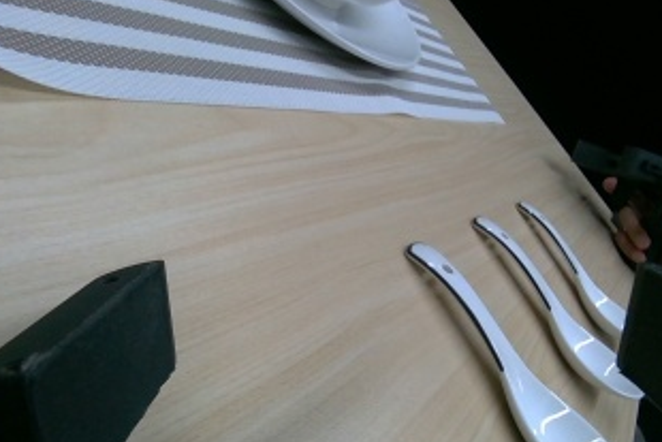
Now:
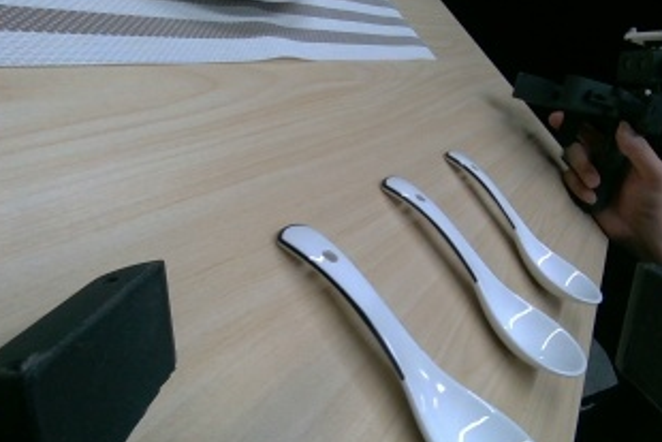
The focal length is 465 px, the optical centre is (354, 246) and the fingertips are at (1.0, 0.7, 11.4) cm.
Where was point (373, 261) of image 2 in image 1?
[474, 278]
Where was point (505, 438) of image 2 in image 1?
[580, 434]
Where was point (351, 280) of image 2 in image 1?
[462, 288]
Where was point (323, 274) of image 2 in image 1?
[442, 281]
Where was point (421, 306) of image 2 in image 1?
[509, 320]
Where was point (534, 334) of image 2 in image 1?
[597, 360]
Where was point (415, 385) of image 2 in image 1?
[511, 376]
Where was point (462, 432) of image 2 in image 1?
[544, 421]
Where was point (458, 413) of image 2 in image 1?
[541, 405]
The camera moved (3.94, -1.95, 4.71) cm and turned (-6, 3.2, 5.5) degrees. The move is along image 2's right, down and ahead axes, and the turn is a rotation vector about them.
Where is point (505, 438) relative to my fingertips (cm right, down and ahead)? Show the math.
Match in image 1: (580, 434)
Lens distortion: small
With the camera's turn undone = (580, 434) rotated by (6, -3.2, -5.5) degrees = (556, 356)
Shift in y = 356 - 438 = -82 px
Pixels from centre = 356 - 246 = 110 px
Depth = (focal length × move down - pixels from centre × move ahead) / shift = (465 × (-1.95) - 110 × 4.71) / (-82) = (-906.75 - 518.1) / (-82) = -1424.85 / (-82) = 17.4 cm
Right of the camera = (x - centre x) × depth / focal length = (505 - 354) × 17.4 / 465 = 5.7 cm
Down from the camera = (y - centre y) × depth / focal length = (438 - 246) × 17.4 / 465 = 7.2 cm
Offset = (right, down, depth) - fingertips = (5.7, 7.2, 17.4) - (1.0, 0.7, 11.4) = (4.7, 6.5, 6.0) cm
Between the fingers? no
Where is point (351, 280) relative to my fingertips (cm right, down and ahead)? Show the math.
Match in image 1: (462, 288)
Lens distortion: small
With the camera's turn undone = (462, 288) rotated by (6, -3.2, -5.5) degrees = (436, 230)
Shift in x = 436 - 351 = 85 px
Pixels from centre = 436 - 354 = 82 px
Depth = (focal length × move right - pixels from centre × move ahead) / shift = (465 × 3.94 - 82 × 4.71) / 85 = (1832.1 - 386.22) / 85 = 1445.88 / 85 = 17.0 cm
Right of the camera = (x - centre x) × depth / focal length = (351 - 354) × 17.0 / 465 = -0.1 cm
Down from the camera = (y - centre y) × depth / focal length = (280 - 246) × 17.0 / 465 = 1.2 cm
Offset = (right, down, depth) - fingertips = (-0.1, 1.2, 17.0) - (1.0, 0.7, 11.4) = (-1.1, 0.5, 5.6) cm
Between the fingers? no
